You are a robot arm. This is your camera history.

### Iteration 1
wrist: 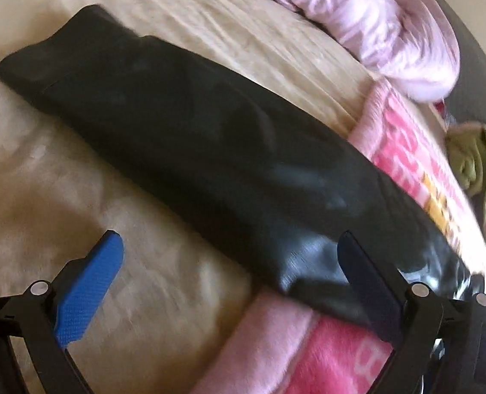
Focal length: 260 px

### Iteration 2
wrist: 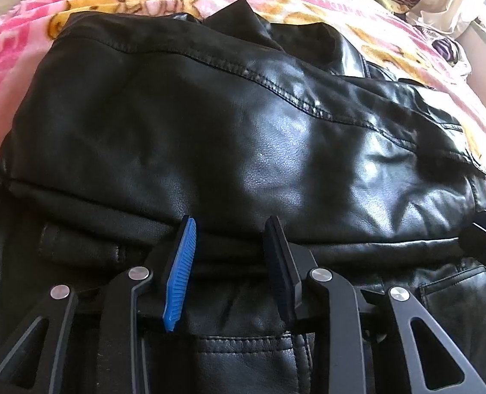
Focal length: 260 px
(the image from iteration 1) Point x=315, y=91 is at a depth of three hundred six millimetres.
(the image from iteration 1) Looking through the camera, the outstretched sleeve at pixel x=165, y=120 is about one hundred thirty millimetres away.
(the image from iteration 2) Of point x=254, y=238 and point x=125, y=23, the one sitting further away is point x=125, y=23.
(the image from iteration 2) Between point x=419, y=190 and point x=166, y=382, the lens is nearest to point x=166, y=382.
